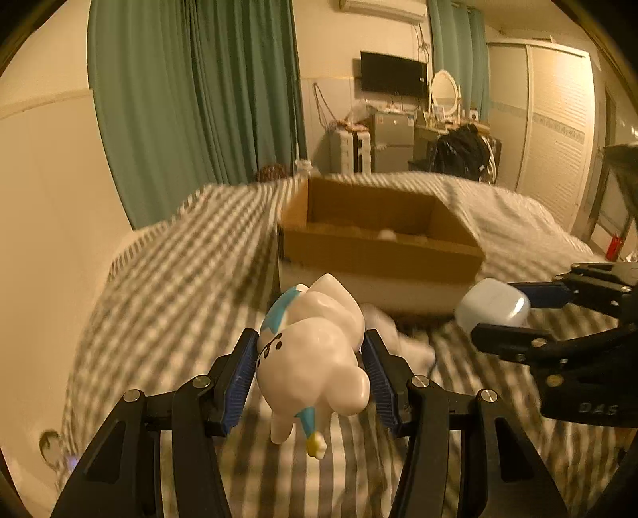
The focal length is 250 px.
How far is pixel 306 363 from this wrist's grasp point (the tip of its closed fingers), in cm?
5.5

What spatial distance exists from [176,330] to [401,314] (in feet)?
0.748

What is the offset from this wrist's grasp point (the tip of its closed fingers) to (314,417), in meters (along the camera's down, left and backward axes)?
(0.013, -0.002, 0.060)

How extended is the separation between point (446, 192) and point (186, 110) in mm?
1814

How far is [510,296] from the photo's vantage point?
116 millimetres

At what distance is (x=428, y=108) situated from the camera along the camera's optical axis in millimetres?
1843

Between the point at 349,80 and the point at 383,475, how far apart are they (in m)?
2.511

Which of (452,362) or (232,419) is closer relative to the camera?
(232,419)

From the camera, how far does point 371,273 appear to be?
22.7 centimetres

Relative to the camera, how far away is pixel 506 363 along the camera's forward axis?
162mm

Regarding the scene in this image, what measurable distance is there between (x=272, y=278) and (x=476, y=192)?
667 mm

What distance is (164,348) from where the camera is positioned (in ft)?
0.531

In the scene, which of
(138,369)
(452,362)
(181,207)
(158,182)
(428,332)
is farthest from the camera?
(158,182)

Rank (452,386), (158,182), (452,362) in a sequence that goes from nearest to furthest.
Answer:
1. (452,386)
2. (452,362)
3. (158,182)

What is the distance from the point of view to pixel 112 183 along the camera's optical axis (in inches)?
22.63

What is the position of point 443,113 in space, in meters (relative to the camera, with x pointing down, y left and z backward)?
(-1.608, -1.352, -1.819)

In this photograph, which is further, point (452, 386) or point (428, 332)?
point (428, 332)

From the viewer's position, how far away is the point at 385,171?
1950 millimetres

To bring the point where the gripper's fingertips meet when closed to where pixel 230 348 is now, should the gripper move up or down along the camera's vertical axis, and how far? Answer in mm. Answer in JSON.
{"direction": "down", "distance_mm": 27}

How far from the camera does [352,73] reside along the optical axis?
1677 millimetres

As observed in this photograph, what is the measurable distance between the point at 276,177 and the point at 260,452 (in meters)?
2.283

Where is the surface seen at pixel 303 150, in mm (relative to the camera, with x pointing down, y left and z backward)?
(-1170, 58, -2152)

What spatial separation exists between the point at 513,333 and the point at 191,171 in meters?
1.727

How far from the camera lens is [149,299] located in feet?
0.679

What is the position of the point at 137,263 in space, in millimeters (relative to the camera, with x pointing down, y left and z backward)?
(-12, 219, -256)

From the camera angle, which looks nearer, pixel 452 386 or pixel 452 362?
pixel 452 386

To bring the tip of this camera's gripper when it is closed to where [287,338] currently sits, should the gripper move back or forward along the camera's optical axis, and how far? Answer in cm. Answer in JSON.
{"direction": "back", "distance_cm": 4.3}
